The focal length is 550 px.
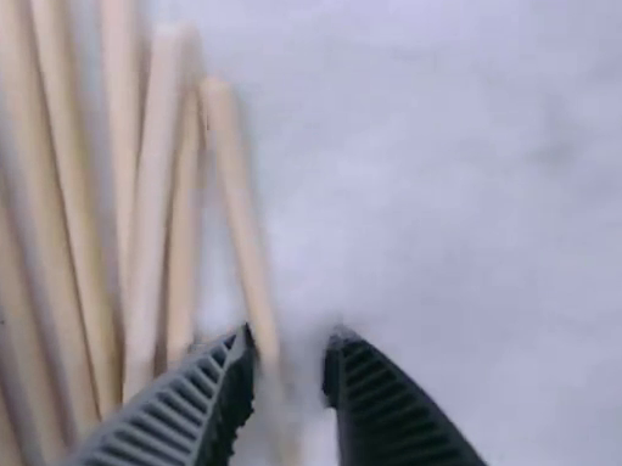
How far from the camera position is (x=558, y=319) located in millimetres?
131

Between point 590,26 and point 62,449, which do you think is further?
point 62,449

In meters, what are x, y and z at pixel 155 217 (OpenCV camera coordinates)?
(-0.032, -0.003, 0.113)

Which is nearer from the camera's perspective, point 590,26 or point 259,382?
point 590,26

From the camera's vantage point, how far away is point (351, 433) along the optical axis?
9.5cm

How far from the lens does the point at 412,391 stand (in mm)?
104

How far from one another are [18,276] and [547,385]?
0.128 meters

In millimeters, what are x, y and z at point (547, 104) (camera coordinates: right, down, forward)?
(46, -25, 110)

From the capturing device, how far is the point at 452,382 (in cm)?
13.8

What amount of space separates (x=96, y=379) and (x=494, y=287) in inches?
3.76

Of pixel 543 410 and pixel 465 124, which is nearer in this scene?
pixel 465 124

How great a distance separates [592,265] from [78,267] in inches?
4.44

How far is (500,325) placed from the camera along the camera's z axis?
131mm

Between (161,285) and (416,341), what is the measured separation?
0.062 m

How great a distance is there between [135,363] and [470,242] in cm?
8.1

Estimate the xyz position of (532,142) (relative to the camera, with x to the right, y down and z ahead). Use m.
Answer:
(0.044, -0.018, 0.113)

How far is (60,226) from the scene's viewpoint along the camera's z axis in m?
0.114

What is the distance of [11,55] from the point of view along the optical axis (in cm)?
9.9

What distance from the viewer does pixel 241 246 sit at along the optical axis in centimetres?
11.8

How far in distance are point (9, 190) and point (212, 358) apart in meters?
0.055

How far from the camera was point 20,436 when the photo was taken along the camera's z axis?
0.456ft
